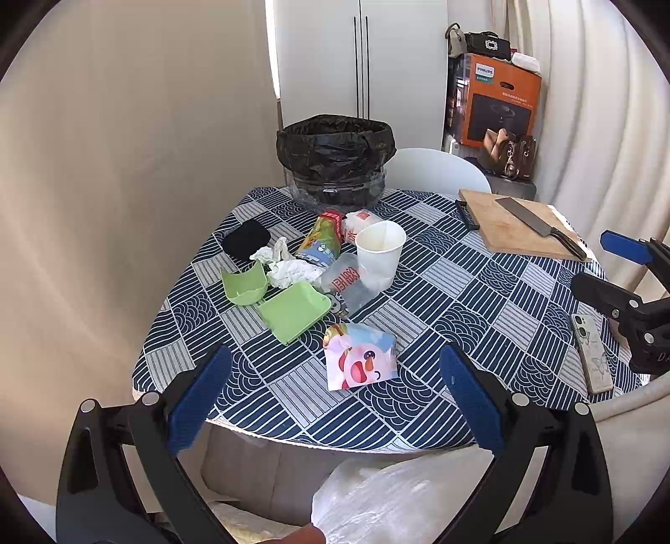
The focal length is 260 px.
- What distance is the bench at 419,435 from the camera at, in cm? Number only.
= 23.7
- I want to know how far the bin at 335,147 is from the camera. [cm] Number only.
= 41.3
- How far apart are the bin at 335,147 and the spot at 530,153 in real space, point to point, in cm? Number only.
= 114.4
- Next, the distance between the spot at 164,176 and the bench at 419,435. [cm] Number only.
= 77.7
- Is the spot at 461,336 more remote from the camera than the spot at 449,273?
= No.
